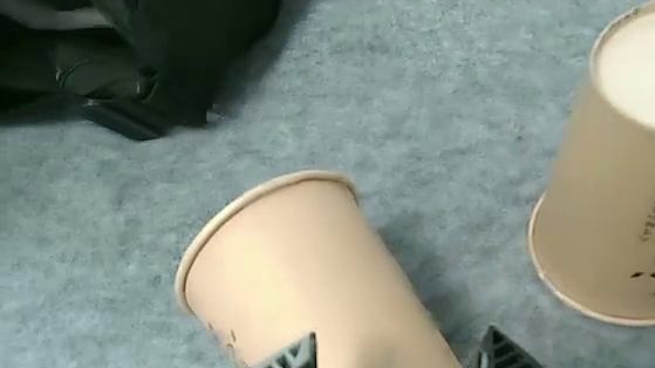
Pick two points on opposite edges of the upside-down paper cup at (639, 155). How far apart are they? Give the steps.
Actual size: about 10.8 cm
Endpoints: (639, 7), (639, 325)
Size in pixels = 325 - 7 = 318 px
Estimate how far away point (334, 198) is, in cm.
17.9
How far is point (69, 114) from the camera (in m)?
0.334
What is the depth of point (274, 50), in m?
0.324
